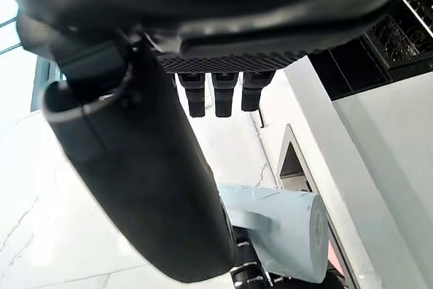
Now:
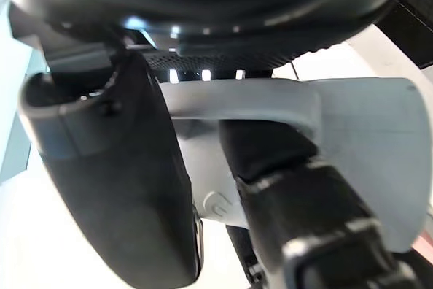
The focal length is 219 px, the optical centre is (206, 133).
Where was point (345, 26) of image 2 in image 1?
on the gripper
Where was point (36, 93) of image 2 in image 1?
on the gripper
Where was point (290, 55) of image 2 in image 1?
on the gripper
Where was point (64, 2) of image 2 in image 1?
on the gripper
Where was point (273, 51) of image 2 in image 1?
on the gripper
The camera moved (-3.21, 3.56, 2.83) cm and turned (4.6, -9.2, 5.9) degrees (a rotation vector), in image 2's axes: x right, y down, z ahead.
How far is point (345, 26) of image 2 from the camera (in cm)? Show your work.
Same point in image 1: it moves with the camera, so can't triangulate
Depth by eye ≈ 5.1 cm
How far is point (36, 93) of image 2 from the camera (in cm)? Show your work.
Same point in image 1: it moves with the camera, so can't triangulate
Depth by eye ≈ 5.0 cm
